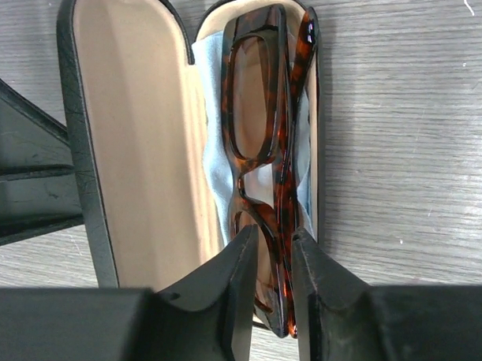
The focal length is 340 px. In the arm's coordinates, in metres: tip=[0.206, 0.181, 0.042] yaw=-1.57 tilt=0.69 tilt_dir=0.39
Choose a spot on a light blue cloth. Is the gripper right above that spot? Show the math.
Light blue cloth: pixel (207, 47)
Going straight down, the gripper lands at: (272, 234)
Offset right in the picture ≈ -0.033 m
Offset up in the picture ≈ 0.079 m
Picture right, in the arm's axes = (cos(yaw), sin(yaw)) = (cos(-1.57), sin(-1.57)) = (0.001, -1.000)
Picture up, in the arm's axes = (-sin(yaw), cos(yaw)) = (1.000, 0.001)
Move = offset right × picture right + offset up × picture up = -0.033 × (0.001, -1.000) + 0.079 × (1.000, 0.001) = (0.079, 0.033) m
Target = tip + move = (0.206, 0.181) + (0.079, 0.033) = (0.285, 0.214) m
Distance to move = √(0.079² + 0.033²) = 0.086 m
Lined up (within 0.02 m)? 0.086 ≥ 0.02, so no
